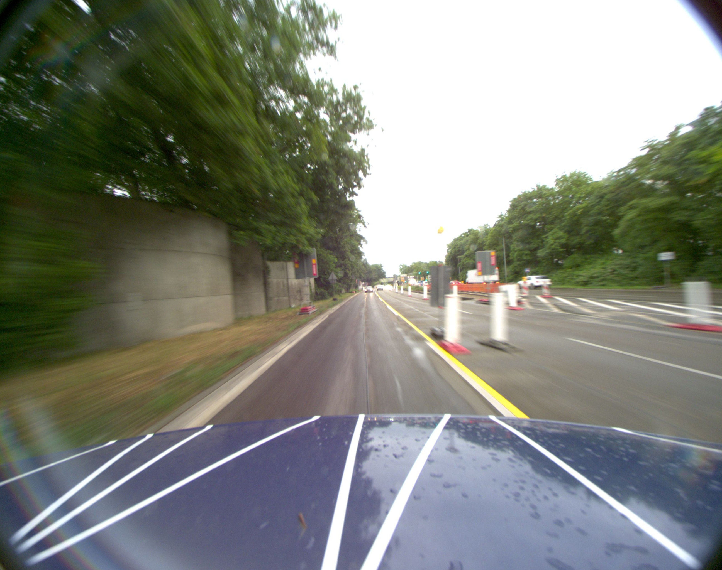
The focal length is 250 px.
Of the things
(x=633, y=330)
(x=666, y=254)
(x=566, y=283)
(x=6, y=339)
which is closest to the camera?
(x=6, y=339)

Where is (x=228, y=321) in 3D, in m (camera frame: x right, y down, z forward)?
(-5.26, 1.32, 9.94)

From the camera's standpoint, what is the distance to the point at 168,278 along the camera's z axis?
7.78 meters

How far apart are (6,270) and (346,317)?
35.6 ft

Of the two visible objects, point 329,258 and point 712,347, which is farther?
point 329,258

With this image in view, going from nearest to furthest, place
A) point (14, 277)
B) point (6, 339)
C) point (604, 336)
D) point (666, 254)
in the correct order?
point (14, 277) < point (6, 339) < point (604, 336) < point (666, 254)

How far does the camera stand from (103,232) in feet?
22.8

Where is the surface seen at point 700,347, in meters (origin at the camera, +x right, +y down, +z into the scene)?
(7.48, 1.32, 5.62)

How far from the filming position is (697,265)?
19680 mm

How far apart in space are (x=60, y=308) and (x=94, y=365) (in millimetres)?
1385

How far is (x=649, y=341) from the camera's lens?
20.8 feet

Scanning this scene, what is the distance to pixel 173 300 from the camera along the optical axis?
787cm

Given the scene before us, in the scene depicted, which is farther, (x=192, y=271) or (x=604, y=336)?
(x=192, y=271)

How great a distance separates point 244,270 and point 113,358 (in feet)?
22.9

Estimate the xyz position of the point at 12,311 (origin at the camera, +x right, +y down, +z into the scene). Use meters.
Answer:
(-6.01, 0.40, 4.35)

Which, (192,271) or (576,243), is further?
(576,243)

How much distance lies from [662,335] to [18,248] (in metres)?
14.2

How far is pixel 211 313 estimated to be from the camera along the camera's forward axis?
8923mm

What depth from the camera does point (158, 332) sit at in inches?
298

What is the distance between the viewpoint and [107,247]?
22.9 ft

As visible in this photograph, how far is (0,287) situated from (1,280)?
22cm

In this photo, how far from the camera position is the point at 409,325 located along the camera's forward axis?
10270 millimetres

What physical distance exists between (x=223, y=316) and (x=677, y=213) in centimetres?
3273
